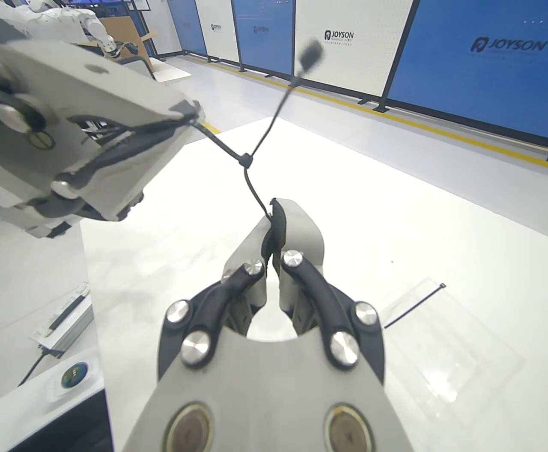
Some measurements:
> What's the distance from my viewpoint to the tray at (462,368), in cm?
Roughly 20.1 centimetres.
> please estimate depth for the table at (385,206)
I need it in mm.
Roughly 362 millimetres.
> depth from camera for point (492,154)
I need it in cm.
Roughly 150.3 centimetres.
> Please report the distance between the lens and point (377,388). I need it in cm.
Roughly 5.0 centimetres.
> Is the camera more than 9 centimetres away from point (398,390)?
Yes.
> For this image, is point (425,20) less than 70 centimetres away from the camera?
No.
